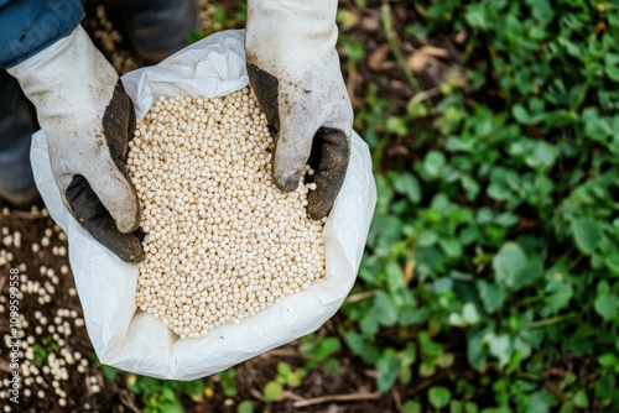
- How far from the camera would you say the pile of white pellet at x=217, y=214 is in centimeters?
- I'd say 92.3 cm.
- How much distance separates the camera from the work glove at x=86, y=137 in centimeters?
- Its depth is about 87.3 cm.
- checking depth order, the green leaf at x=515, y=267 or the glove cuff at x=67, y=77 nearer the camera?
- The glove cuff is nearer the lens.
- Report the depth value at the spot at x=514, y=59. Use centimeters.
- Close to 118.8 cm.
